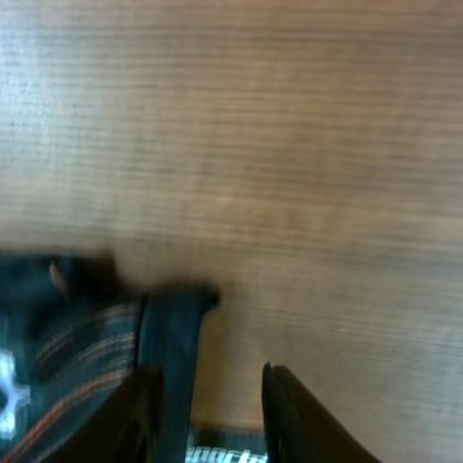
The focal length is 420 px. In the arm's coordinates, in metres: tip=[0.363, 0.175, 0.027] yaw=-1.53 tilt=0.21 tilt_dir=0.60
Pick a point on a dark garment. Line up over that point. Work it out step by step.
Dark garment: pixel (3, 340)
Going straight down, the gripper lands at: (226, 309)
Gap right in the image ~ -0.080 m
Gap up in the image ~ -0.017 m
Image right, in the arm's axes = (cos(yaw), sin(yaw)) = (cos(-1.53), sin(-1.53)) = (0.041, -0.999)
Image up, in the arm's axes = (-sin(yaw), cos(yaw)) = (0.999, 0.041)
Move = gap right * image right + gap up * image up = -0.080 * (0.041, -0.999) + (-0.017) * (0.999, 0.041) = (-0.020, 0.079) m
Goal = tip + move = (0.363, 0.175) + (-0.020, 0.079) = (0.343, 0.254) m
Length of the move = sqrt((-0.020)**2 + 0.079**2) = 0.081 m
Lined up to begin with (within 0.02 m)? 0.081 >= 0.02, so no
